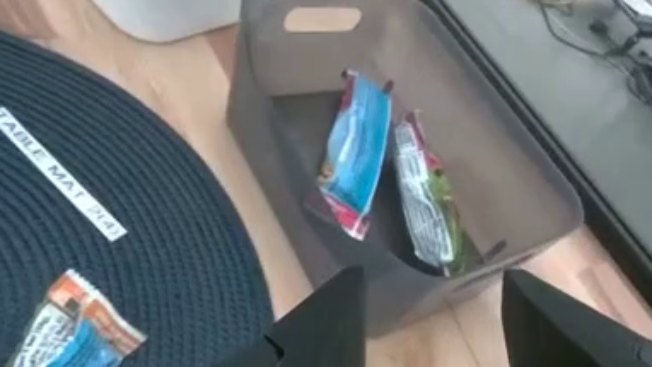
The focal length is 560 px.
**I want to know how far pixel (238, 151) is from the camera. Measure in mm. A rough figure will do.**
343 mm

**What's the distance to pixel (301, 103) from the camera position? Measure in mm. A rough figure will do.**
381 mm

**Which is closer to the camera if you compare pixel (29, 241) and pixel (623, 173)?**
pixel (29, 241)

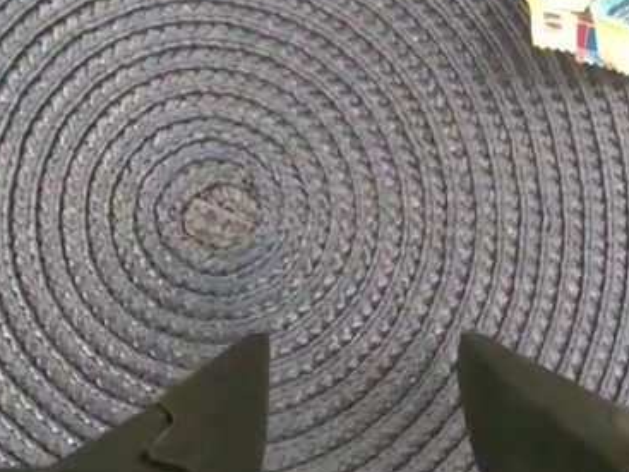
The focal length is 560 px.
**I want to know how far pixel (573, 83) is from the camera. Measure in mm. A rough figure will do.**
130 mm

**What's the distance to pixel (419, 471) from the camera position? Measure in mm. A rough figure will do.**
118 mm

